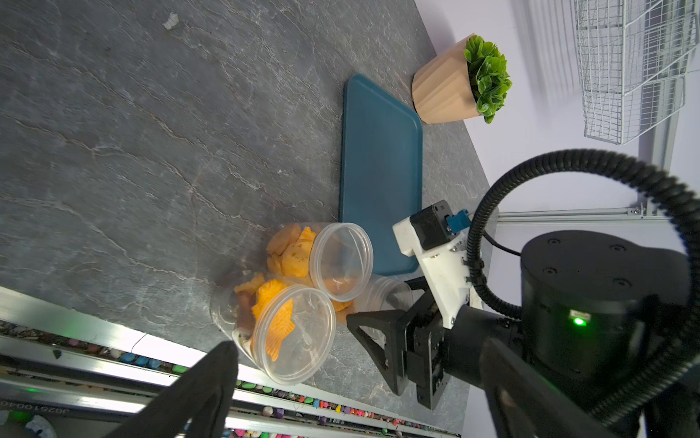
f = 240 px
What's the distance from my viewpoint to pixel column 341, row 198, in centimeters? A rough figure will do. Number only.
36

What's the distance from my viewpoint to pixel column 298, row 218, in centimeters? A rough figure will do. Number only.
31

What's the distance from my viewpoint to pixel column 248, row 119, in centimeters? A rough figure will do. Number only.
27

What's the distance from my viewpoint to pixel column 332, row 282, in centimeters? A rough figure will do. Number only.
20

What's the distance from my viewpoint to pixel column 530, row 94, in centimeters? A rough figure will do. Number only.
60

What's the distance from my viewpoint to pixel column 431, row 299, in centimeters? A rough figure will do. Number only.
20

